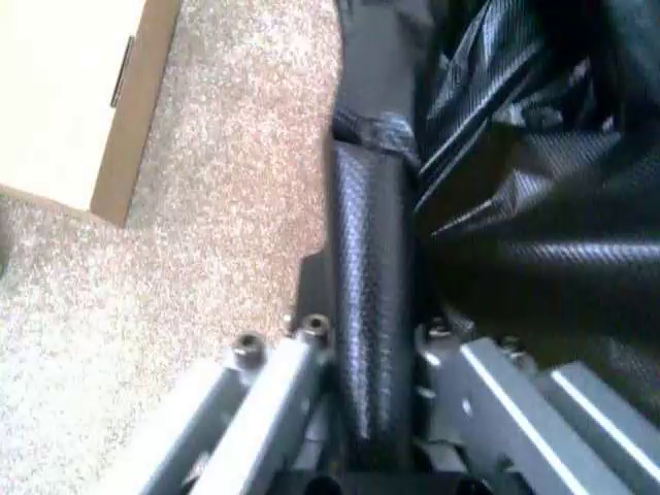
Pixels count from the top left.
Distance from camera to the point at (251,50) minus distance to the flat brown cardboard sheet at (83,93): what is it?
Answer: 3.2 in
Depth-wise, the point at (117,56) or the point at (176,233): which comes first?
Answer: The point at (117,56)
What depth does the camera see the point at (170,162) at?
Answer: 12.7 in
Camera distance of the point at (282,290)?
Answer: 12.9 in
